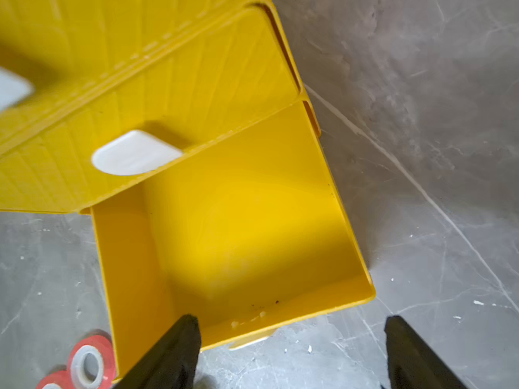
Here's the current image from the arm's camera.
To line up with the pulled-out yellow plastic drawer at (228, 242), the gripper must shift left.
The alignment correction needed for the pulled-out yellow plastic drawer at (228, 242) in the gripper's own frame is 52 mm left and 65 mm down.
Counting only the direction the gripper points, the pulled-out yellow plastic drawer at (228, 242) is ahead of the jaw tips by 124 mm.
